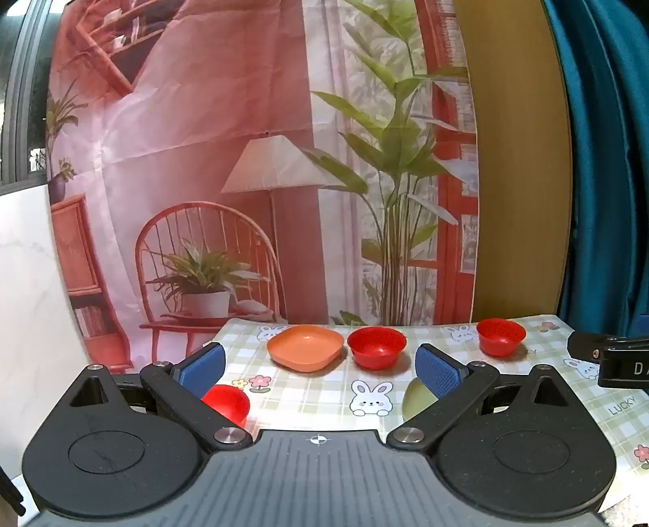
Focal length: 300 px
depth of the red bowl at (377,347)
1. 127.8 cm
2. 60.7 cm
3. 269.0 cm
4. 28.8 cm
2. 60.7 cm

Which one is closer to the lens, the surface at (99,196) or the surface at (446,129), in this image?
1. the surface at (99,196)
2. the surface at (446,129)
2. the surface at (446,129)

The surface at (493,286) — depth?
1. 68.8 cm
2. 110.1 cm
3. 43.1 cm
1. 68.8 cm

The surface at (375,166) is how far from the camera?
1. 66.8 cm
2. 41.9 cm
1. 66.8 cm

